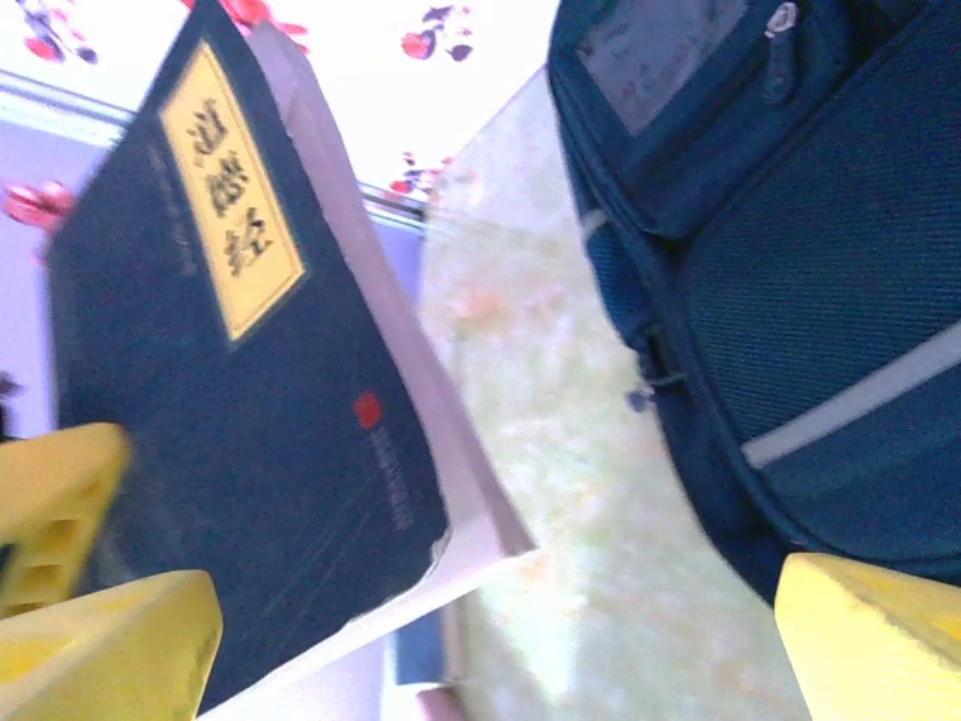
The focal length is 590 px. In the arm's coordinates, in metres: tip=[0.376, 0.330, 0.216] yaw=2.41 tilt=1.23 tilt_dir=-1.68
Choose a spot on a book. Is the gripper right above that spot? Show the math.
Book: pixel (225, 406)
Where the gripper would land: right of the picture
Offset right in the picture: about -0.067 m
Offset up in the picture: about 0.048 m
Picture right, in the arm's axes = (cos(yaw), sin(yaw)) = (cos(2.41), sin(2.41)) = (-0.744, 0.668)
Picture up, in the arm's axes = (-sin(yaw), cos(yaw)) = (-0.668, -0.744)
Move = offset right * picture right + offset up * picture up = -0.067 * (-0.744, 0.668) + 0.048 * (-0.668, -0.744) = (0.018, -0.080) m
Goal = tip + move = (0.376, 0.330) + (0.018, -0.080) = (0.394, 0.250) m
Length of the move = sqrt(0.018^2 + (-0.080)^2) = 0.082 m
Lined up (within 0.02 m)? 0.082 >= 0.02, so no
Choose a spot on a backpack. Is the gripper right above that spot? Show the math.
Backpack: pixel (813, 301)
Where the gripper would land: right of the picture
Offset right in the picture: about -0.010 m
Offset up in the picture: about 0.099 m
Picture right, in the arm's axes = (cos(yaw), sin(yaw)) = (cos(2.41), sin(2.41)) = (-0.744, 0.668)
Picture up, in the arm's axes = (-sin(yaw), cos(yaw)) = (-0.668, -0.744)
Move = offset right * picture right + offset up * picture up = -0.010 * (-0.744, 0.668) + 0.099 * (-0.668, -0.744) = (-0.059, -0.080) m
Goal = tip + move = (0.376, 0.330) + (-0.059, -0.080) = (0.317, 0.250) m
Length of the move = sqrt((-0.059)^2 + (-0.080)^2) = 0.099 m
Lined up (within 0.02 m)? 0.099 >= 0.02, so no
